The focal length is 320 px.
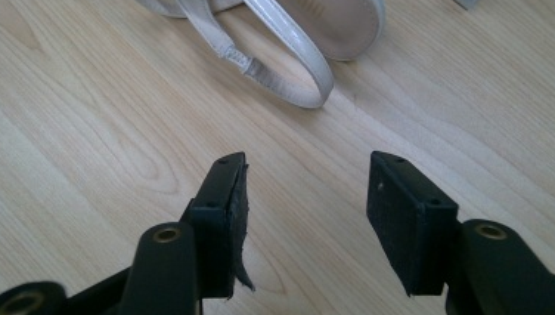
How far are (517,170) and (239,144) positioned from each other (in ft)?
0.487

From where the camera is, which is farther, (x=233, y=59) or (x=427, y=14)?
(x=427, y=14)

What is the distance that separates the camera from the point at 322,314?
0.160 metres

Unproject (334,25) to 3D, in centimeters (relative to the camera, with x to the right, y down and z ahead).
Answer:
(2.8, -6.6, 15.9)

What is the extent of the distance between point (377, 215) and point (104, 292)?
7.2 centimetres

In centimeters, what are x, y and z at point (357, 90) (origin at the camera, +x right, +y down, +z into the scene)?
(4.5, -3.7, 17.7)

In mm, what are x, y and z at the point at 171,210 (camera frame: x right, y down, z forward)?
(-56, 28, 171)

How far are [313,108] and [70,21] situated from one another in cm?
15.3

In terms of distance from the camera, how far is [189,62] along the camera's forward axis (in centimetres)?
18.3

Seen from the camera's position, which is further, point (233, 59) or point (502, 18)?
point (502, 18)

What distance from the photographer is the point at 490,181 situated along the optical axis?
0.548 feet

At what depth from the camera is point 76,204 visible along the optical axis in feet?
0.567

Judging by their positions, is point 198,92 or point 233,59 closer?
point 233,59

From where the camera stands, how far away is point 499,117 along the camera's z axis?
0.172 meters

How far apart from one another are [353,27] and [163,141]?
116 millimetres

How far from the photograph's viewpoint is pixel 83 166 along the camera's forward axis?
17.6 centimetres

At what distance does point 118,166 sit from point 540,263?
7.05 inches

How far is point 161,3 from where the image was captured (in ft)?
0.586

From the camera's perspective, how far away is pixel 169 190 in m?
0.172

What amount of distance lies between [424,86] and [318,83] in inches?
2.72

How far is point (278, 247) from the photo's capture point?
0.166 metres
